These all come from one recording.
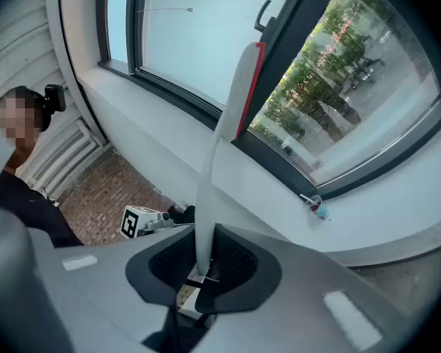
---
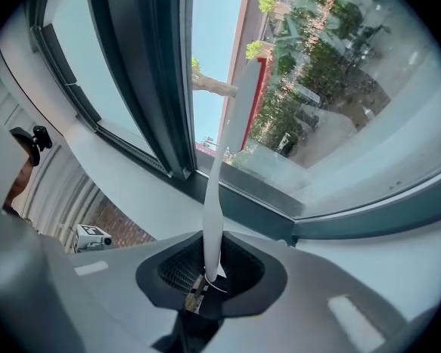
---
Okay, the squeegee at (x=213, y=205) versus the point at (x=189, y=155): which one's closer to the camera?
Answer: the squeegee at (x=213, y=205)
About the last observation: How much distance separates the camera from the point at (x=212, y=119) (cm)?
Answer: 28.9 centimeters
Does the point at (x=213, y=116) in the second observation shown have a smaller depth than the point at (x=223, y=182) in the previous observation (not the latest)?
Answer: yes
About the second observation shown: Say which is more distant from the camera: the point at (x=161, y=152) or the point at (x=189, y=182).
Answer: the point at (x=189, y=182)
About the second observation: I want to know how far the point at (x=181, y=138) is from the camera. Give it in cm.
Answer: 32.8 centimeters
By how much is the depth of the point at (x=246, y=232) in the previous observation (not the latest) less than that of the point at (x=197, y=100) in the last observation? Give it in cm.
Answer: 15.8 centimeters
